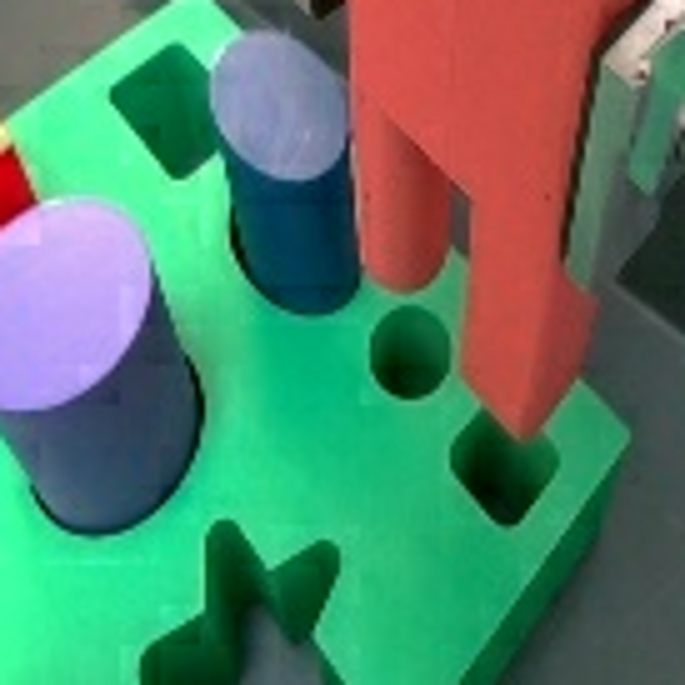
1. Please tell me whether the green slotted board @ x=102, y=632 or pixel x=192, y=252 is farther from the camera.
Of the pair the green slotted board @ x=102, y=632 and pixel x=192, y=252, the one farther out is pixel x=192, y=252.
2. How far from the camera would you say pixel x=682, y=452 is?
Relative to the camera, pixel x=682, y=452 sits at a depth of 11.0 inches.
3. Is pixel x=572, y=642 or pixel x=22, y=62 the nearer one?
Looking at pixel x=572, y=642 and pixel x=22, y=62, the camera sits closer to pixel x=572, y=642.
